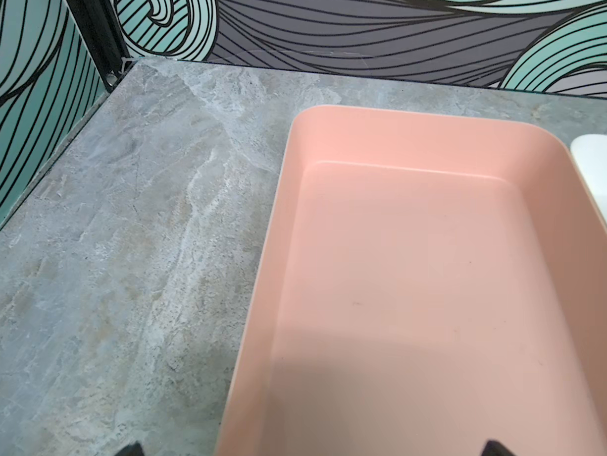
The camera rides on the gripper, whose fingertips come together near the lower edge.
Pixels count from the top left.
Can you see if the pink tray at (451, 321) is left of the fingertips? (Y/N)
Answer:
N
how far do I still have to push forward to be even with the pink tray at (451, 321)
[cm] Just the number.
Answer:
9.3
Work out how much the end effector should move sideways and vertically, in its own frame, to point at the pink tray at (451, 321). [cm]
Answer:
right: 8.0; down: 2.5
